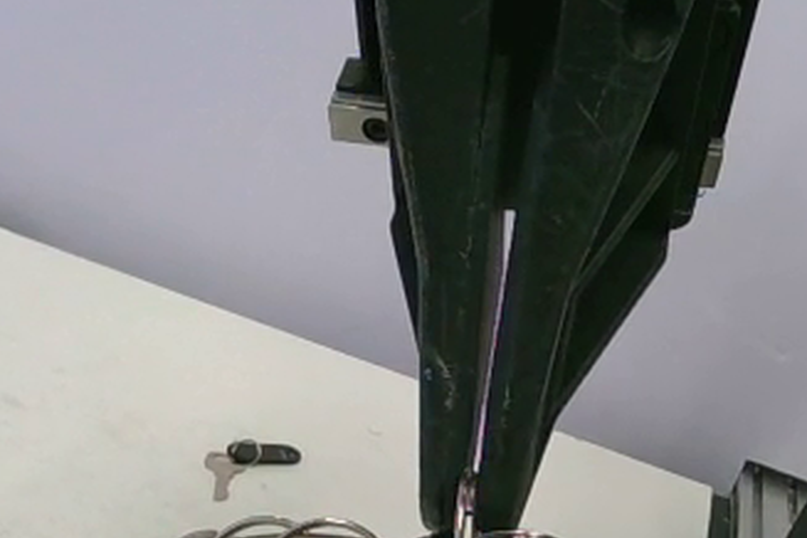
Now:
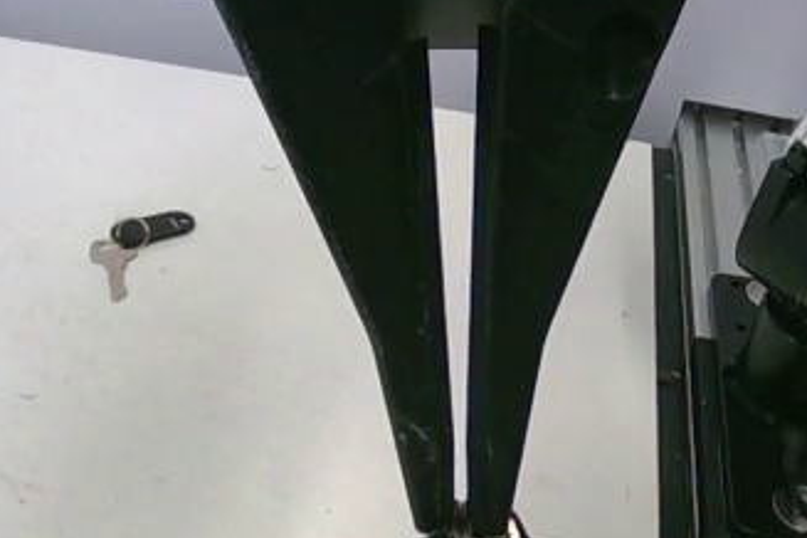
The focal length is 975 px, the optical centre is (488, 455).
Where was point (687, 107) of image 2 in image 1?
[748, 467]
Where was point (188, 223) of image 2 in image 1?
[295, 457]
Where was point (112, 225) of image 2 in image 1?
[230, 443]
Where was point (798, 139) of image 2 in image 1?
out of view
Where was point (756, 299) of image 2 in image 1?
out of view
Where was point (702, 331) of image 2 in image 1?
out of view
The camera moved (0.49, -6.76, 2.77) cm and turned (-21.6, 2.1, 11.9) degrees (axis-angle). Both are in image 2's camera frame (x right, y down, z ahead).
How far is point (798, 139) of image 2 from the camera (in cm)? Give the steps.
In image 1: out of view, so can't triangulate
Depth by eye ≈ 41.4 cm
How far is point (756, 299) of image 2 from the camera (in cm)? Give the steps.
In image 1: out of view, so can't triangulate
Depth by eye ≈ 58.0 cm
